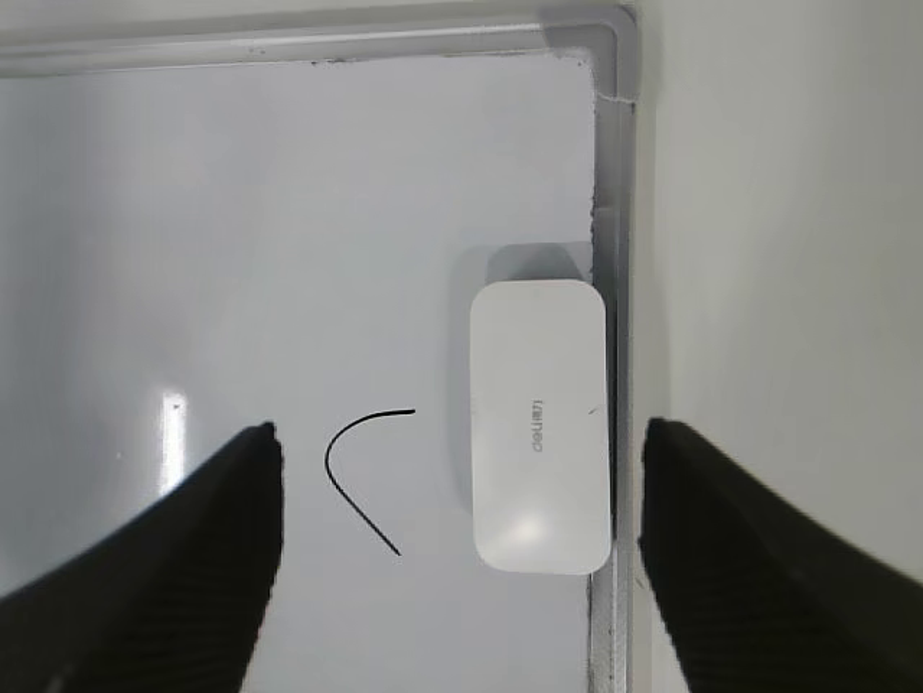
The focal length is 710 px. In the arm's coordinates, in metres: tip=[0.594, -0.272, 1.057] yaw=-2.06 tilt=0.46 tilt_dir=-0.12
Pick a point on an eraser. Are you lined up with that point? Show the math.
Eraser: at (540, 426)
Going straight down, the gripper lands at: (531, 370)
Gap right in the image ≈ 0.004 m
Gap up in the image ≈ -0.027 m
Image right, in the arm's axes = (cos(yaw), sin(yaw)) = (cos(-2.06), sin(-2.06)) = (-0.470, -0.883)
Image up, in the arm's axes = (-sin(yaw), cos(yaw)) = (0.883, -0.470)
Move = gap right × image right + gap up × image up = 0.004 × (-0.470, -0.883) + (-0.027) × (0.883, -0.470) = (-0.026, 0.009) m
New position = tip + move = (0.594, -0.272) + (-0.026, 0.009) = (0.568, -0.263) m
Length of the move = √((-0.026)² + 0.009²) = 0.028 m
Lined up (within 0.02 m)? 0.028 ≥ 0.02, so no
